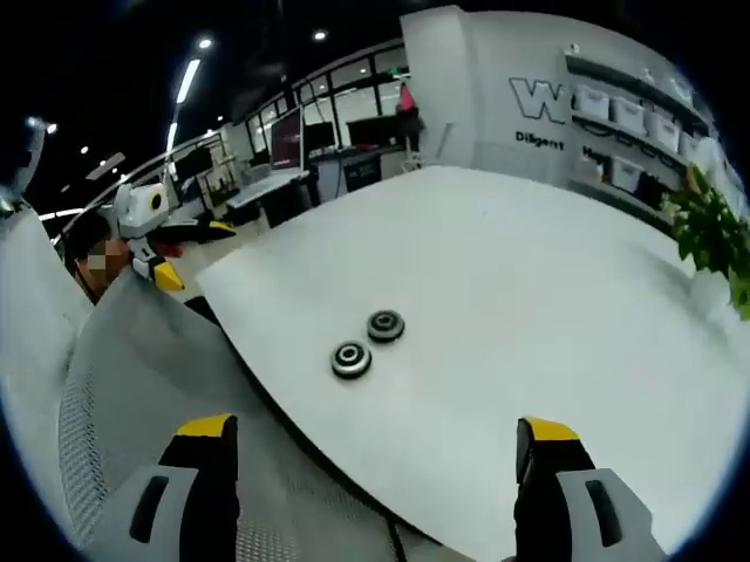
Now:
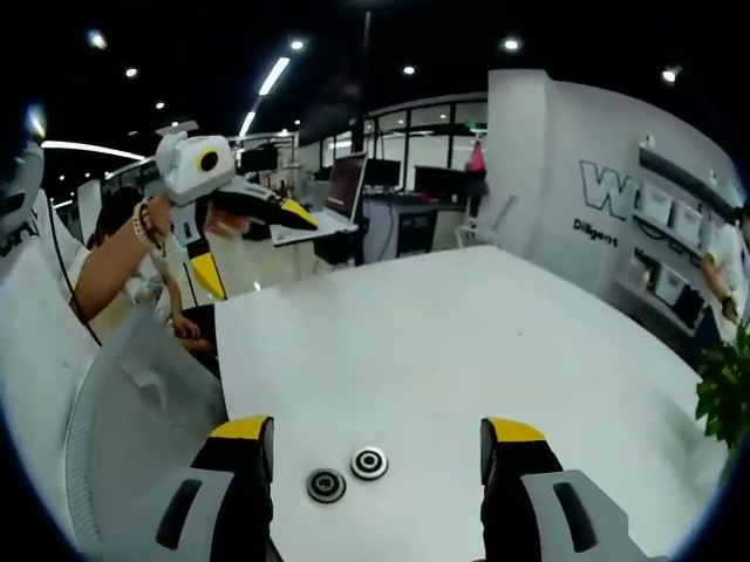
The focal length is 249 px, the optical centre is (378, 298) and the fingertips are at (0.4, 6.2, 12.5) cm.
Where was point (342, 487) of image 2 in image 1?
[366, 353]
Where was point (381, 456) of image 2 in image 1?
[395, 315]
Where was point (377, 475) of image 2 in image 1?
[396, 334]
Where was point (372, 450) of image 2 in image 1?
[384, 311]
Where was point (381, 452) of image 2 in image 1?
[394, 312]
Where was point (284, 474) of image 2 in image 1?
[305, 363]
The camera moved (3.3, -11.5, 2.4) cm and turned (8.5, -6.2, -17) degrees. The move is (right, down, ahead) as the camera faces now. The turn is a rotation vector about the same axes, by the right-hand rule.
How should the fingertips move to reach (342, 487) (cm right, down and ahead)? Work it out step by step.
In image 1: (366, 353)
Lens distortion: too large to triangulate
Estimated depth: about 21.0 cm
Right of the camera: about -3.9 cm
Down from the camera: about 20.5 cm
From the fingertips = (right, down, depth) - fingertips = (-3.9, 20.5, 21.0) - (0.4, 6.2, 12.5) = (-4.3, 14.3, 8.5) cm
Between the fingers? no
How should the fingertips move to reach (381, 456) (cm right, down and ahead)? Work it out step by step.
In image 1: (395, 315)
Lens distortion: too large to triangulate
Estimated depth: about 24.8 cm
Right of the camera: about 0.4 cm
Down from the camera: about 18.5 cm
From the fingertips = (right, down, depth) - fingertips = (0.4, 18.5, 24.8) - (0.4, 6.2, 12.5) = (0.0, 12.3, 12.3) cm
Between the fingers? no
